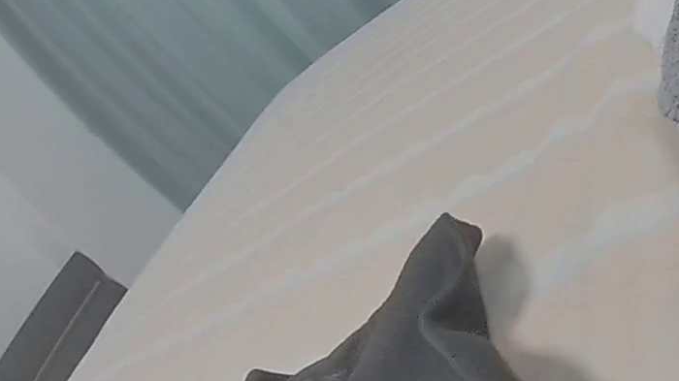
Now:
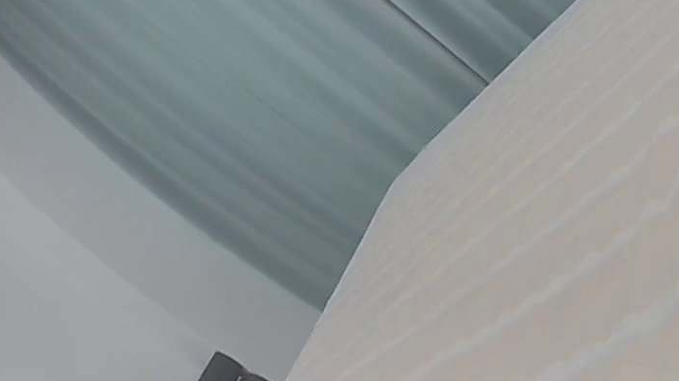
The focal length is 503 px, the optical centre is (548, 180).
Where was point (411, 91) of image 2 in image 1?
out of view
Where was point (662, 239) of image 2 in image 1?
[576, 166]
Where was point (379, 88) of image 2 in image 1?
out of view
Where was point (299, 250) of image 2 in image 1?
[180, 154]
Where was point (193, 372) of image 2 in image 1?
[50, 271]
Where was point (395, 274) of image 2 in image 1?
[254, 184]
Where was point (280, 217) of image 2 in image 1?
[164, 114]
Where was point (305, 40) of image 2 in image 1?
out of view
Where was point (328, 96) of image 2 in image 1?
out of view
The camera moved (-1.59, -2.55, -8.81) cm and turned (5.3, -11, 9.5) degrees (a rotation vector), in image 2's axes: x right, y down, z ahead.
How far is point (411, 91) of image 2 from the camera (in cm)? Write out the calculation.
Match in image 1: out of view, so can't triangulate
Depth ~ 169.5 cm
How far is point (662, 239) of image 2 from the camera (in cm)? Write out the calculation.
Match in image 1: (576, 166)
Lens distortion: small
Without the rotation = (576, 166) rotated by (-5.3, 11, -9.5) degrees = (676, 200)
Disparity in y = 200 - 239 = -39 px
Pixels from centre = 200 - 180 = 20 px
Depth = (focal length * move down - pixels from centre * move ahead) / disparity = (503 * (-2.55) - 20 * (-8.81)) / (-39) = (-1282.65 - (-176.2)) / (-39) = -1106.45 / (-39) = 28.4 cm
